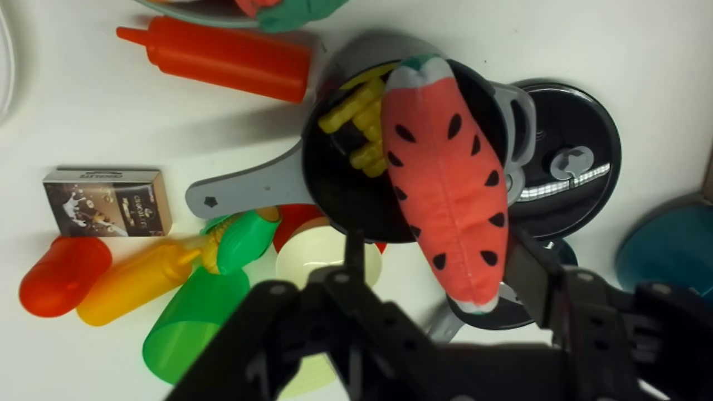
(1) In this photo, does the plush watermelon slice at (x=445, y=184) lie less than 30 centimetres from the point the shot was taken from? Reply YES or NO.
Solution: YES
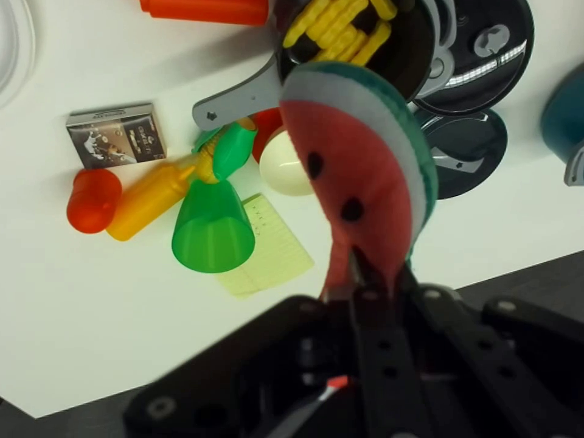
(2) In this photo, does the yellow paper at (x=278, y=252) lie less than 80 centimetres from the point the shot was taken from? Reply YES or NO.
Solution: YES
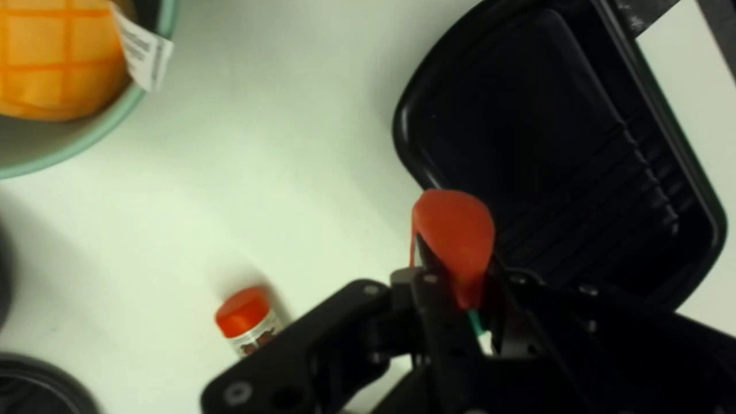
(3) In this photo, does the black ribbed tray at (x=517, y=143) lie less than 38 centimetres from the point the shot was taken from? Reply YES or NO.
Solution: YES
